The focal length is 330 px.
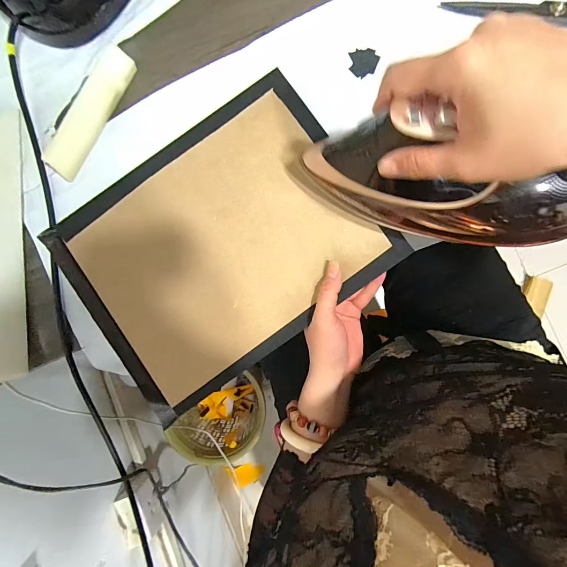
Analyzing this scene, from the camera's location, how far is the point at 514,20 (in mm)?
166

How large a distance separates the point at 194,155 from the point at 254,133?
70 mm

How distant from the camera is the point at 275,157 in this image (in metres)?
0.354

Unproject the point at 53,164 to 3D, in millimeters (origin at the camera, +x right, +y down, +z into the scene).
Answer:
(-257, -132, 365)

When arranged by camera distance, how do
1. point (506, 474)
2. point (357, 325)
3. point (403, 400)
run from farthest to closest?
point (357, 325), point (403, 400), point (506, 474)

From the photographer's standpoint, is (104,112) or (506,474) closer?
(506,474)

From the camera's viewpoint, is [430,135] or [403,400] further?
[403,400]

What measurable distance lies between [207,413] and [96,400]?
37.5 cm

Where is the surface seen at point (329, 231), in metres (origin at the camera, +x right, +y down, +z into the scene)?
(0.049, -0.055, 0.347)

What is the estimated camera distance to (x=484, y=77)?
0.164 m

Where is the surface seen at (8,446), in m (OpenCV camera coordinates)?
(-0.382, 0.227, 0.455)

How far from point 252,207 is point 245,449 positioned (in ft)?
2.276

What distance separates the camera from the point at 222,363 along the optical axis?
0.347m

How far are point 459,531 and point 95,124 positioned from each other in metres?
0.478

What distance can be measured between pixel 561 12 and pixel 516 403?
413mm

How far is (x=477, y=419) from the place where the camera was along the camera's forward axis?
212 mm

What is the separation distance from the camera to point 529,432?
7.44 inches

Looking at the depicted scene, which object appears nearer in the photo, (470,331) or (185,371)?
(185,371)

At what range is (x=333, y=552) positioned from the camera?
0.663 ft

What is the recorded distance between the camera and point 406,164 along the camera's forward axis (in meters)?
0.221

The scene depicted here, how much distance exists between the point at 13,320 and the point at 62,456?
11.66 inches

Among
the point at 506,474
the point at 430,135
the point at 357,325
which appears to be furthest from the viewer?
the point at 357,325

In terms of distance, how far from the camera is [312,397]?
34.5cm
